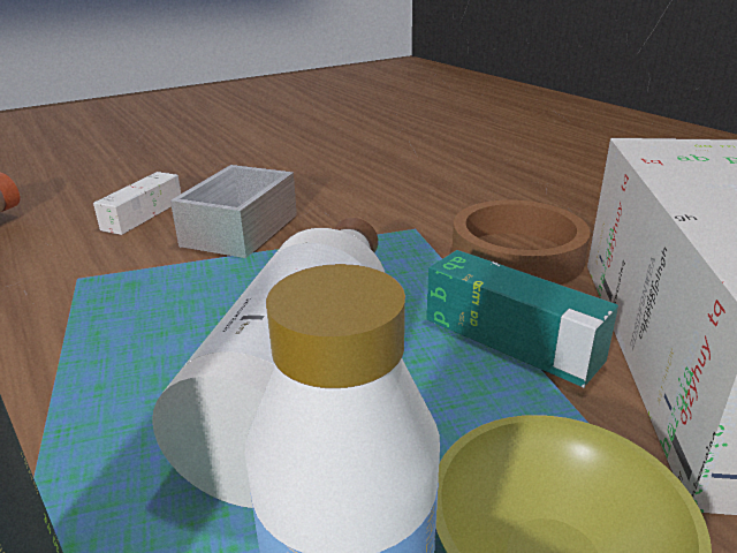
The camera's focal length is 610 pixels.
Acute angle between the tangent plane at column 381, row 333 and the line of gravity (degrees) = 1
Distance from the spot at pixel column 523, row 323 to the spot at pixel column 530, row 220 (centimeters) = 16.6
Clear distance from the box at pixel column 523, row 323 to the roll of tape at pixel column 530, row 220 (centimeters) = 3.7
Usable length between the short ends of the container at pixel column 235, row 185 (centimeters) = 7.2
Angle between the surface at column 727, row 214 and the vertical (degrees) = 90
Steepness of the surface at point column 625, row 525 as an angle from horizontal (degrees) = 40
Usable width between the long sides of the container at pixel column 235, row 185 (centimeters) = 4.8
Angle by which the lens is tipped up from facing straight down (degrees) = 61
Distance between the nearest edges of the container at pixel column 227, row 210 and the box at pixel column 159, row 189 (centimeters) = 5.4
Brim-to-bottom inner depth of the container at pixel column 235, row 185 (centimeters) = 3.2
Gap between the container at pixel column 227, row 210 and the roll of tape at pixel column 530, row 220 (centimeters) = 13.5
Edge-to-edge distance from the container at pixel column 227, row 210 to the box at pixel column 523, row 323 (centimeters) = 14.8
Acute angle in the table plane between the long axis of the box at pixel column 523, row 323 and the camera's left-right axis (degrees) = 41
